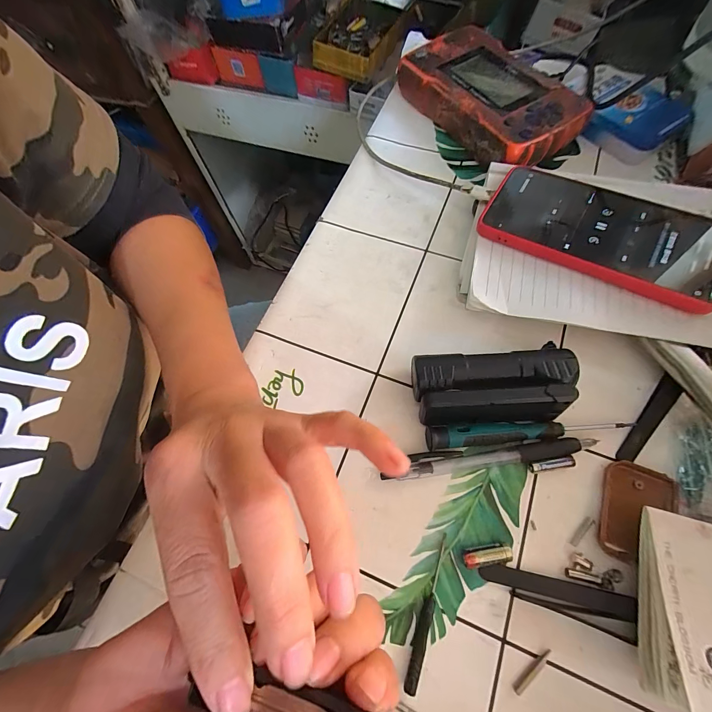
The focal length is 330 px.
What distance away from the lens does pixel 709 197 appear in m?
0.252

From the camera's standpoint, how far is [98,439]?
19.5cm

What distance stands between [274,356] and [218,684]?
0.188 m

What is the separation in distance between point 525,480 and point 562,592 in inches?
2.37

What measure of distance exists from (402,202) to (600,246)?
165 mm

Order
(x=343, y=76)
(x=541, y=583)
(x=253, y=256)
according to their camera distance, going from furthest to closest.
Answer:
(x=253, y=256) → (x=343, y=76) → (x=541, y=583)

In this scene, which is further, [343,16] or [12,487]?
[343,16]

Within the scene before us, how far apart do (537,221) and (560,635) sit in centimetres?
26.7

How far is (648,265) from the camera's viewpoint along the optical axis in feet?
0.732

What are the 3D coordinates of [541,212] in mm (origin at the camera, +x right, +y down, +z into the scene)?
(143, -110, 251)

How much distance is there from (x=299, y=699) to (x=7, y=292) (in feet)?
0.677

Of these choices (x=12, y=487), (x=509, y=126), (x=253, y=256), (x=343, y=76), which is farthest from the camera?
(x=253, y=256)

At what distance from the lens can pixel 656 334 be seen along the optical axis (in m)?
0.216

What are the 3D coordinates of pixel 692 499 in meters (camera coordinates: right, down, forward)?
(0.202, 0.086, 0.197)

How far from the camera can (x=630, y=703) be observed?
171 mm

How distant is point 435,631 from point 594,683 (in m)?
0.084

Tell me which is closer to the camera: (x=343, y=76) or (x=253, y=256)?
(x=343, y=76)

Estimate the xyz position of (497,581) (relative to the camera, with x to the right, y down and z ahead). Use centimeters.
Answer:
(8.3, 13.2, 19.2)

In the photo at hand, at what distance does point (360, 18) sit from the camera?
0.565 metres

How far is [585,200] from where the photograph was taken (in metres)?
0.251

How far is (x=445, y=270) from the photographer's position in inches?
10.86

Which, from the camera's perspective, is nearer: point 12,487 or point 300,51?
point 12,487

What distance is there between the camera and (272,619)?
86mm
